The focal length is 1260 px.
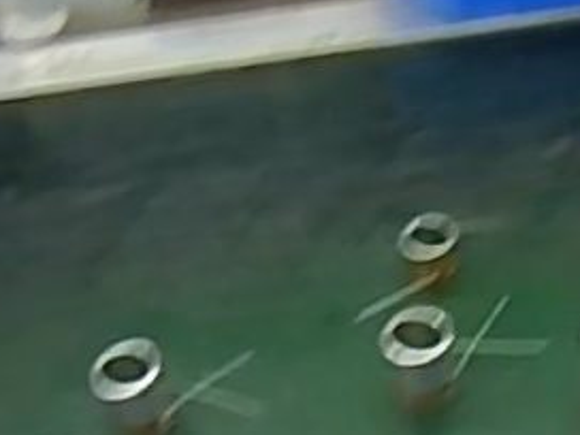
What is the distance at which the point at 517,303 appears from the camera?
44.9 cm

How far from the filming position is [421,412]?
430 millimetres

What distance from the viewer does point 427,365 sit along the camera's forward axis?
418 millimetres

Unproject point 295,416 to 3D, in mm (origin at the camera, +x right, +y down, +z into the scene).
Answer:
(2, 70, 437)

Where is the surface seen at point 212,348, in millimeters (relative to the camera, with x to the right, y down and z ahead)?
(-29, 48, 462)

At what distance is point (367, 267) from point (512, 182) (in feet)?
0.24

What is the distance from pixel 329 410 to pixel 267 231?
0.10 metres

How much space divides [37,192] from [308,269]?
133 millimetres

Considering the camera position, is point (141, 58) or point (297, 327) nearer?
point (297, 327)

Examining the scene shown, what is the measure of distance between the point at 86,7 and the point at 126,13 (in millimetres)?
21

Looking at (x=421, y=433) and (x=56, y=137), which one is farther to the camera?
(x=56, y=137)

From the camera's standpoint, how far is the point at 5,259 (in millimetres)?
521

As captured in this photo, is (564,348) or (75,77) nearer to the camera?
(564,348)

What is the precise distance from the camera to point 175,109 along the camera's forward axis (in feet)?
1.92

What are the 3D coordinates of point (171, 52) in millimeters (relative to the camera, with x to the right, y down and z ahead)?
(-57, -80, 618)

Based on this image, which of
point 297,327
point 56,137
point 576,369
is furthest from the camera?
point 56,137

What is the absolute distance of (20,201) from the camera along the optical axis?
0.55m

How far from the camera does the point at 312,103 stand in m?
0.56

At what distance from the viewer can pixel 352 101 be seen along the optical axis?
562mm

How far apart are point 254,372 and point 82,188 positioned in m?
0.14

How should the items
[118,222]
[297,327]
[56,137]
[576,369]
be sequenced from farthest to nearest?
[56,137], [118,222], [297,327], [576,369]

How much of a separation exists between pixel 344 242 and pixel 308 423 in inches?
3.79

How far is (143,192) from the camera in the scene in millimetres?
544
